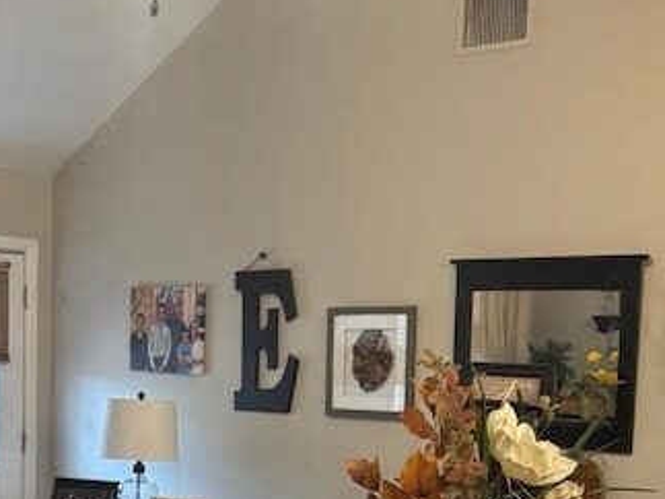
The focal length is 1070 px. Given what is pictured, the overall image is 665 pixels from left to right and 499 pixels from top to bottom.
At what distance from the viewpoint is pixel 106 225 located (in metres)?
5.17

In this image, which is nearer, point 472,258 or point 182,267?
point 472,258

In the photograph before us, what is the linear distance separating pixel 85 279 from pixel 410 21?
217 centimetres

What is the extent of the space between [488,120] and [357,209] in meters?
0.66

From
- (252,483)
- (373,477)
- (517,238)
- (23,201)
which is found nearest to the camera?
(373,477)

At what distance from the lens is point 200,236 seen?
4.74 meters

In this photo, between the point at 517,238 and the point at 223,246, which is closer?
the point at 517,238

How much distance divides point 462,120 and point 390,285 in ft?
2.23

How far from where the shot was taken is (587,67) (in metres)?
3.62

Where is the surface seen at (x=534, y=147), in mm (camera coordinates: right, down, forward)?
(699, -354, 3732)

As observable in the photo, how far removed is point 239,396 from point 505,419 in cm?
318

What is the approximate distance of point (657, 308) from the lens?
135 inches

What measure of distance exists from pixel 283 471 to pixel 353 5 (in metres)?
1.90

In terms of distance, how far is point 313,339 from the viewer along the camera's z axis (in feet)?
14.1

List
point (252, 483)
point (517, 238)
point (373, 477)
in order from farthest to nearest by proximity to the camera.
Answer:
point (252, 483)
point (517, 238)
point (373, 477)

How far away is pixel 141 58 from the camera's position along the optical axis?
16.1 ft

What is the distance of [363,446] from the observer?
4090 millimetres

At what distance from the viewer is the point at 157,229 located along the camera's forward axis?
4938 mm

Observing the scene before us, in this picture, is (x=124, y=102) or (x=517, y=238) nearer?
(x=517, y=238)

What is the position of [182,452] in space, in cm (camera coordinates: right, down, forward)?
(-67, 91, 475)

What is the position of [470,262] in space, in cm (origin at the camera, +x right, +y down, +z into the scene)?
(49, 5, 383)

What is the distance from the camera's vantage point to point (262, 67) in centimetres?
455

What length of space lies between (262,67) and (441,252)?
1219 millimetres
